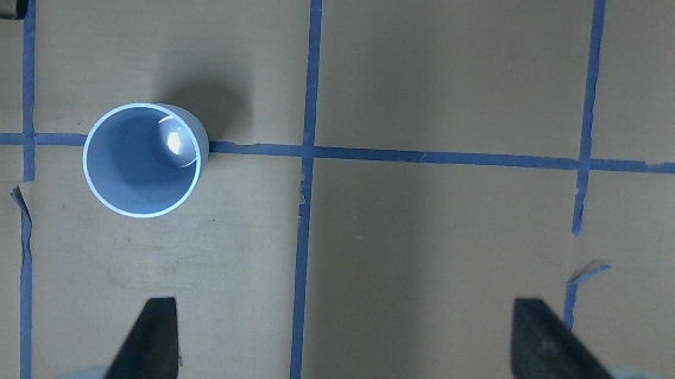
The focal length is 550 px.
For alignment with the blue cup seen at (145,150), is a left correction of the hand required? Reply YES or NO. YES.
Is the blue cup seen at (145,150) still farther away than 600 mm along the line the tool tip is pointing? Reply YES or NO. NO.
